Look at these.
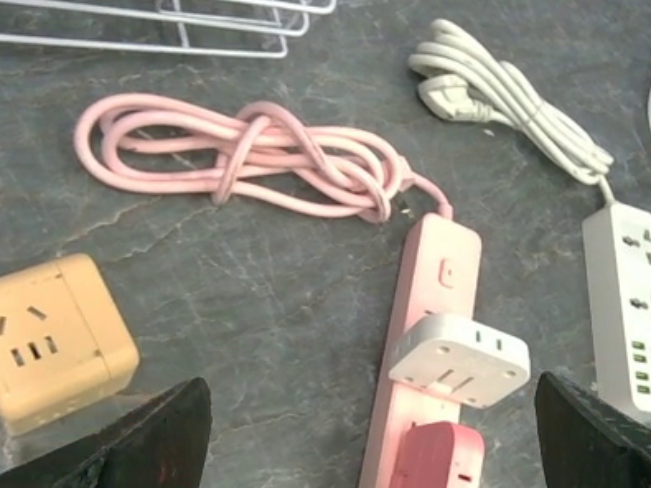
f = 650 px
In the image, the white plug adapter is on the right.
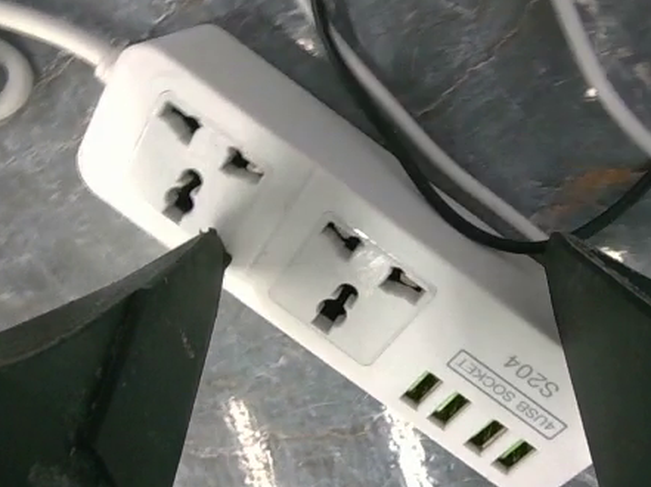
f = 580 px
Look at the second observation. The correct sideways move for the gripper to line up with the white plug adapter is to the left.
